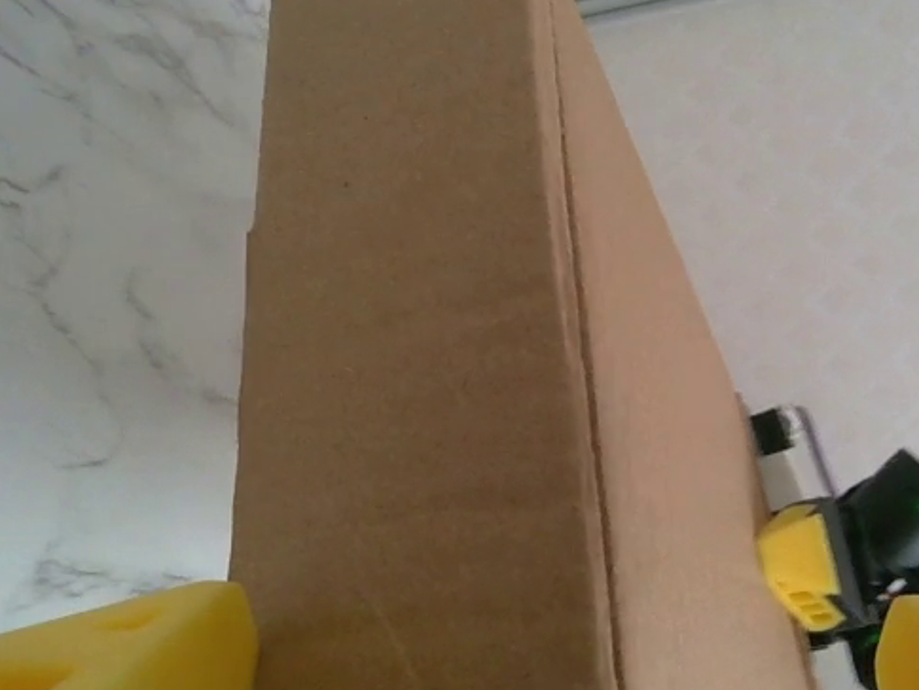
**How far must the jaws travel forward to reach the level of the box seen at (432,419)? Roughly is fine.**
about 10 mm

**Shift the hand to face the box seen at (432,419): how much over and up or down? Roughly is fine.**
left 17 mm; up 25 mm

